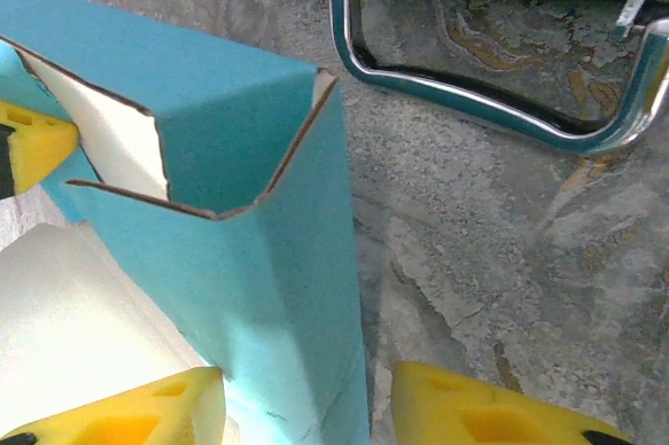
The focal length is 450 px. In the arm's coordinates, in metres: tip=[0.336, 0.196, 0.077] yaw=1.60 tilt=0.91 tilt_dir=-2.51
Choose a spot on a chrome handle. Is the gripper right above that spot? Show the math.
Chrome handle: pixel (504, 109)
Going straight down, the gripper lands at: (308, 385)
Error right in the image ≈ 0.037 m
Error up in the image ≈ 0.072 m
Image right, in the arm's axes = (cos(yaw), sin(yaw)) = (cos(1.60), sin(1.60)) = (-0.029, 1.000)
Image up, in the arm's axes = (-sin(yaw), cos(yaw)) = (-1.000, -0.029)
Move = error right * image right + error up * image up = 0.037 * (-0.029, 1.000) + 0.072 * (-1.000, -0.029) = (-0.073, 0.035) m
Target = tip + move = (0.336, 0.196) + (-0.073, 0.035) = (0.263, 0.231) m
Distance to move = sqrt((-0.073)^2 + 0.035^2) = 0.081 m
Lined up (within 0.02 m)? 0.081 >= 0.02, so no
